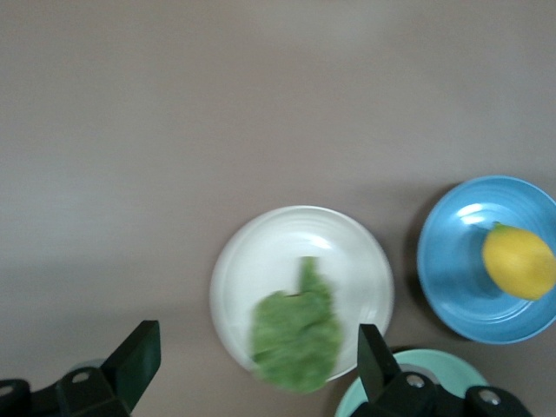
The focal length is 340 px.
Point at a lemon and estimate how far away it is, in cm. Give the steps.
Position in the image: (519, 262)
Edges: (507, 293), (532, 231)
Span in the image = √((532 - 507)² + (293 - 231)²) = 67 px
Real span ≈ 6.9 cm
Depth = focal length × real span / span in the image = 340 × 6.9 / 67 = 35.0 cm
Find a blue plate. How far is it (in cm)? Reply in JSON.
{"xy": [460, 291], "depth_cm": 40.0}
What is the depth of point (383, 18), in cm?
40.9
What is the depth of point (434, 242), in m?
0.40
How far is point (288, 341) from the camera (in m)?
0.37
